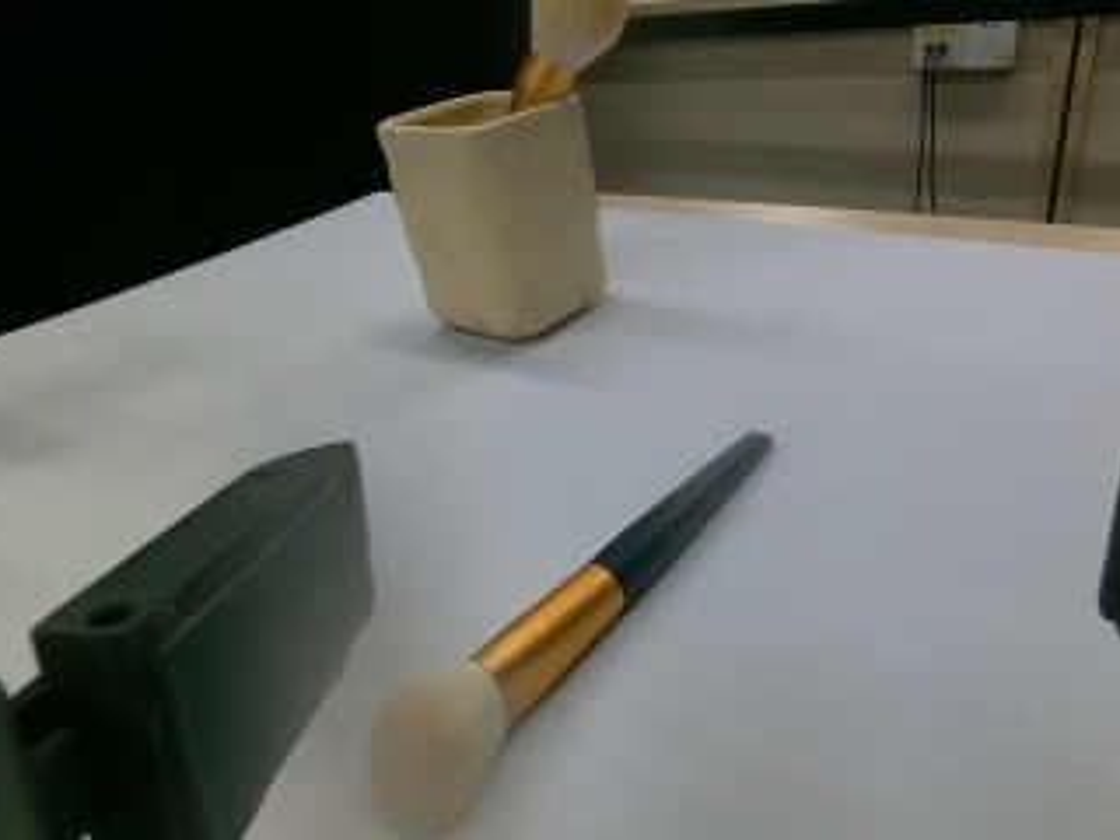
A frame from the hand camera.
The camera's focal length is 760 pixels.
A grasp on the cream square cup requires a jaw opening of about 98 millimeters.
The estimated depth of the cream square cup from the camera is 351 millimeters.
